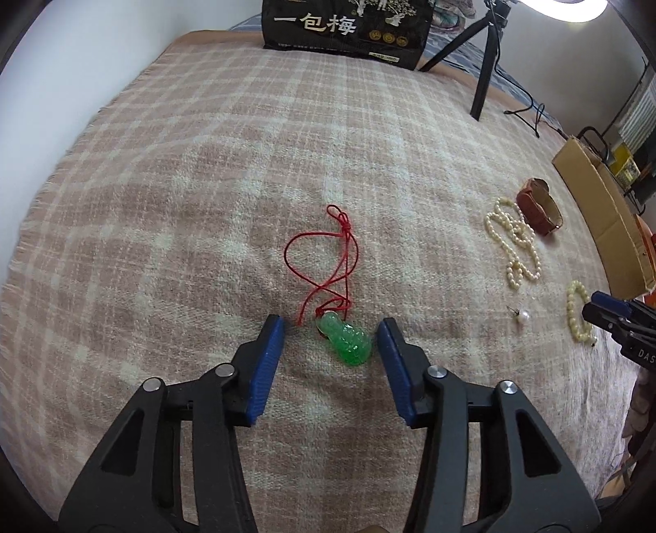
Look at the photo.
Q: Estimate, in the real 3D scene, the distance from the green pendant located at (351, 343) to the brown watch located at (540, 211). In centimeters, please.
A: Straight line: 20.1 cm.
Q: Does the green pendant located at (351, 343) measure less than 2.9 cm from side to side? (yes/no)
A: yes
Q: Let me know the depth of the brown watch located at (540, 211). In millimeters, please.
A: 162 mm or so.
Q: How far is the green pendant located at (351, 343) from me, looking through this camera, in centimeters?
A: Estimated at 11.2 cm.
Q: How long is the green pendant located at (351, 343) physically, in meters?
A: Around 0.030 m, longest side.
